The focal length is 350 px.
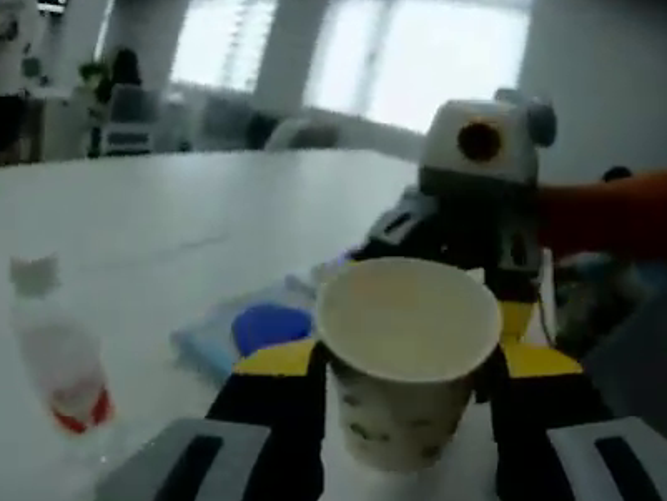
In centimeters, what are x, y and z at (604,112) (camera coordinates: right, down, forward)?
(182.0, -89.8, 173.6)

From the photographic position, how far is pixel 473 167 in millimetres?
195

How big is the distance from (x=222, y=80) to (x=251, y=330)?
12.470ft

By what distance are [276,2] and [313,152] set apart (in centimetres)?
233.6

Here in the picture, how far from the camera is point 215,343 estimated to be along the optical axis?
13.94 inches

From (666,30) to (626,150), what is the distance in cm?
102.8

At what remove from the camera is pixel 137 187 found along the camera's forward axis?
0.742 meters

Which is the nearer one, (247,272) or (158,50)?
(247,272)

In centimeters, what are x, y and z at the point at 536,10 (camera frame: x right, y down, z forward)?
(139.8, -170.2, 178.1)

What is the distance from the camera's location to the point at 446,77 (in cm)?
230.0

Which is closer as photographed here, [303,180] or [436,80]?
[303,180]

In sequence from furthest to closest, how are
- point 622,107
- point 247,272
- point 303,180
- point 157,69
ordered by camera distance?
1. point 157,69
2. point 622,107
3. point 303,180
4. point 247,272

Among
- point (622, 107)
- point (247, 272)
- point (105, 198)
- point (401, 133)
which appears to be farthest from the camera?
point (401, 133)

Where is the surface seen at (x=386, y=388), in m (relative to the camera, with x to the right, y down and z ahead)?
(0.013, 0.039, 0.094)

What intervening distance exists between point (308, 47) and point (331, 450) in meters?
3.252

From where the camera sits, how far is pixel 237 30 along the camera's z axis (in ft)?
10.603

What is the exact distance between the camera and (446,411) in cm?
10.0

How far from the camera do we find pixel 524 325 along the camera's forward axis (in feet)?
0.453

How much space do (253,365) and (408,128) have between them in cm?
271.2

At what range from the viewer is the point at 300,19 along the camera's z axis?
2.812 m

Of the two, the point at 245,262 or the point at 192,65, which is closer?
the point at 245,262

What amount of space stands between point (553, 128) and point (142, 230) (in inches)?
24.26

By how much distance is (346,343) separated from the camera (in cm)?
10.4
